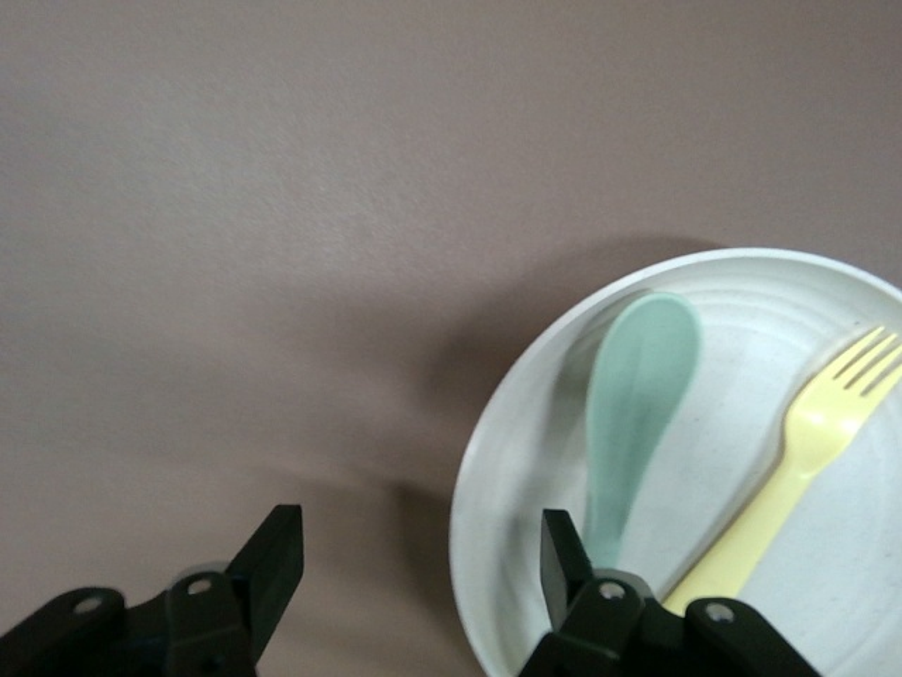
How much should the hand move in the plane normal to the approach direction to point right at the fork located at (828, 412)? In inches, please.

5.9 in right, then 1.3 in up

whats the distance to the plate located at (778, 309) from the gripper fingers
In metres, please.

0.158 m

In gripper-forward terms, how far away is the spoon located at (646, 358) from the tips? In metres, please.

0.035 m

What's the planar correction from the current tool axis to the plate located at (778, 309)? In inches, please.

5.2 in right, then 2.8 in up

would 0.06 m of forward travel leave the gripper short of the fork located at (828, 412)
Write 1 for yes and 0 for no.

0

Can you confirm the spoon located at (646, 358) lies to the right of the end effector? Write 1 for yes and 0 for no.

1

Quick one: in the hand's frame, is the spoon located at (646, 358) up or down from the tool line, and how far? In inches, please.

2.1 in up

